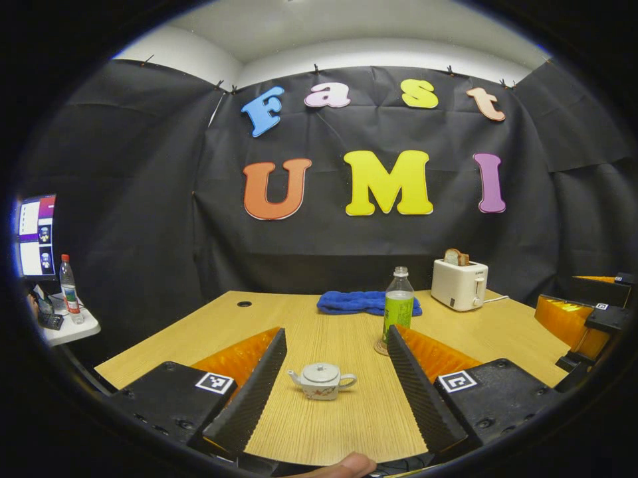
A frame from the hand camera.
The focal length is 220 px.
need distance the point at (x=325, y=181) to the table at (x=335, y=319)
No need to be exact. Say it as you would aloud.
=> five hundred seventy-eight millimetres
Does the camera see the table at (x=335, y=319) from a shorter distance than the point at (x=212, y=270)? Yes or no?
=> yes
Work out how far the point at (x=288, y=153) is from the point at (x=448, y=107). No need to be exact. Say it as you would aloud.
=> eight hundred seven millimetres
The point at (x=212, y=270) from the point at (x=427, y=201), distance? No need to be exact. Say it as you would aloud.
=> nine hundred fifty-seven millimetres
